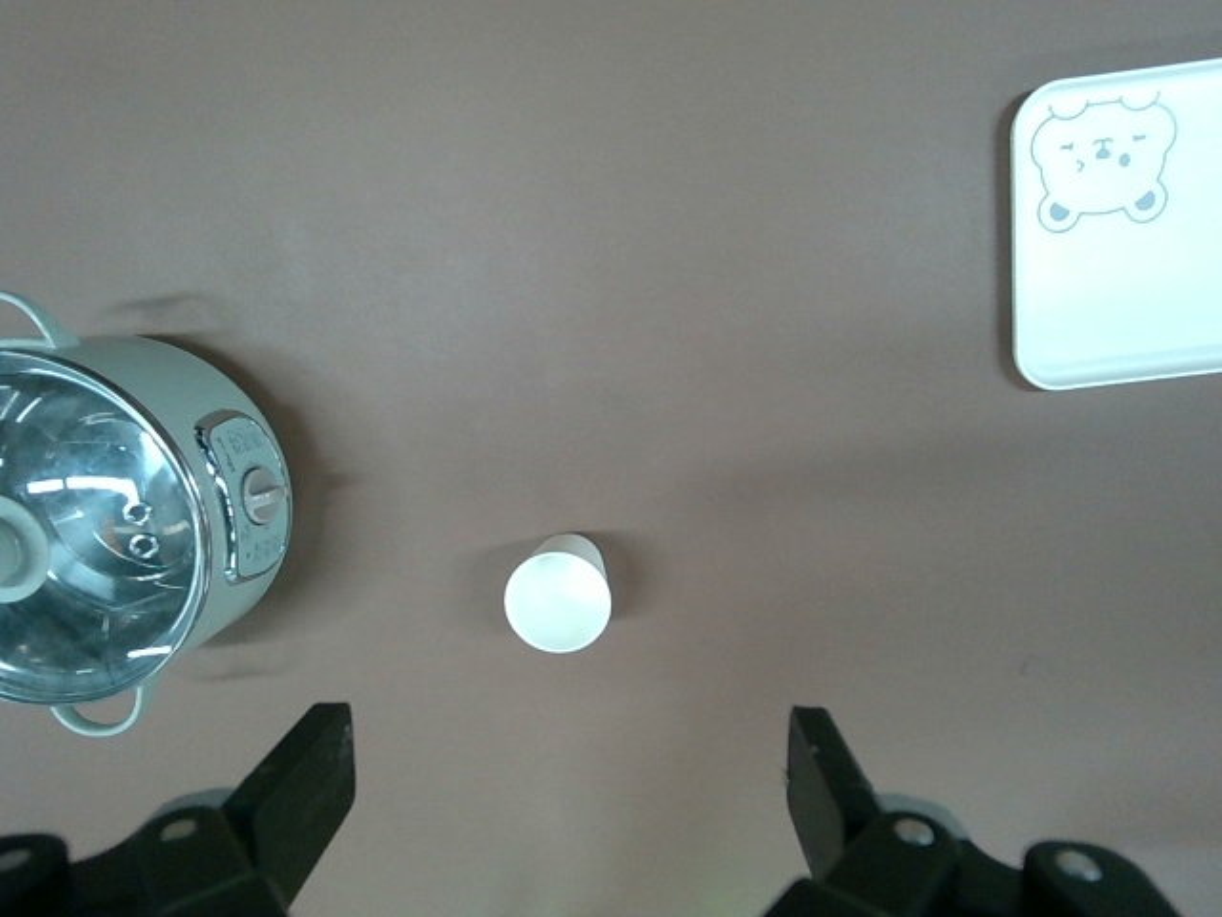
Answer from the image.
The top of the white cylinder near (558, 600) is 9.2 cm above the table.
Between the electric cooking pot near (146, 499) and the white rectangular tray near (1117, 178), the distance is 74.3 cm.
